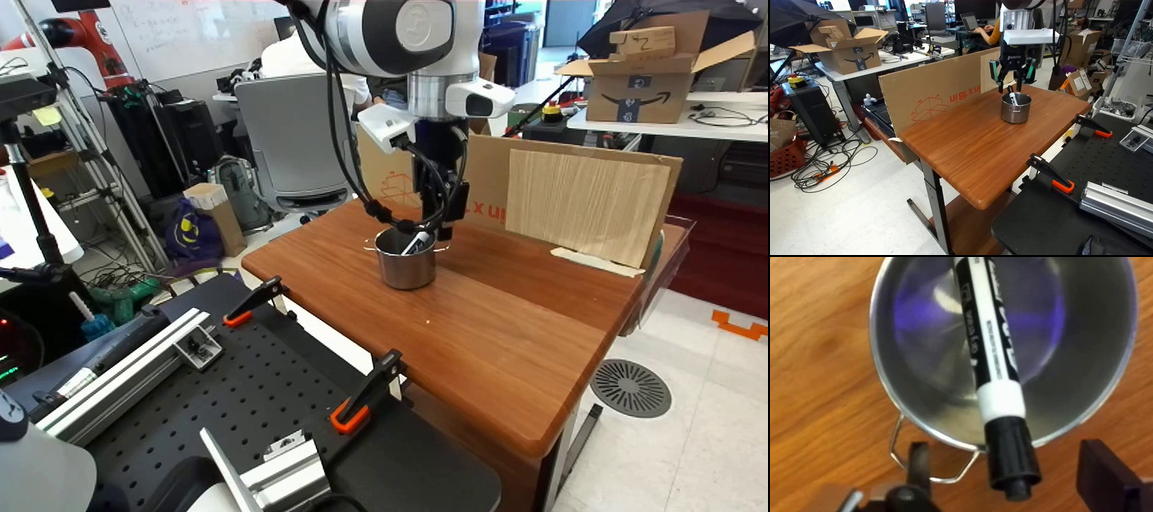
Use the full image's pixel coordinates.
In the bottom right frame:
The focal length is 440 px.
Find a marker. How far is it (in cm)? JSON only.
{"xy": [990, 332], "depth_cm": 16.7}
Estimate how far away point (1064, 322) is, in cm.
20.6
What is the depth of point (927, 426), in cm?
16.5
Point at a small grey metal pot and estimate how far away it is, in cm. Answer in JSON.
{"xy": [1098, 296], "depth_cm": 17.6}
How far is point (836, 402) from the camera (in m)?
0.238
